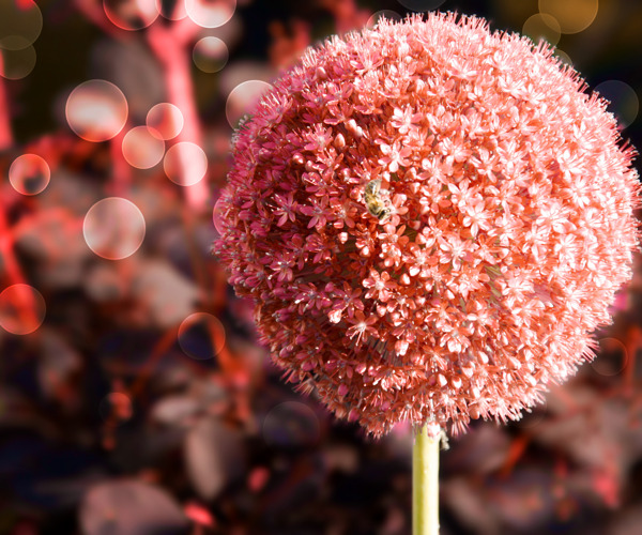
object width the blurred leaf at pixel (x=213, y=456) (cm) = 3.3
range to the blurred leaf at pixel (x=213, y=456) (cm) = 53.6
